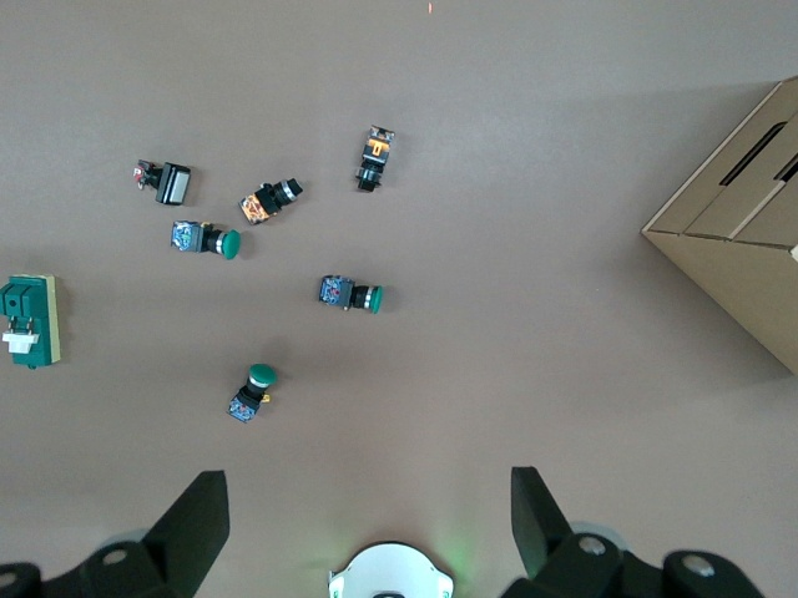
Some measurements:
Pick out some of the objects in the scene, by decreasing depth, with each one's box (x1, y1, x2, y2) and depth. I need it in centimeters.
blue motor with green cap: [228, 364, 277, 422]; 64.9 cm
blue motor with green cap: [319, 275, 383, 314]; 61.7 cm
blue motor with green cap: [171, 221, 241, 260]; 60.5 cm
black and silver component: [133, 161, 191, 206]; 58.9 cm
cardboard box: [642, 77, 798, 374]; 47.0 cm

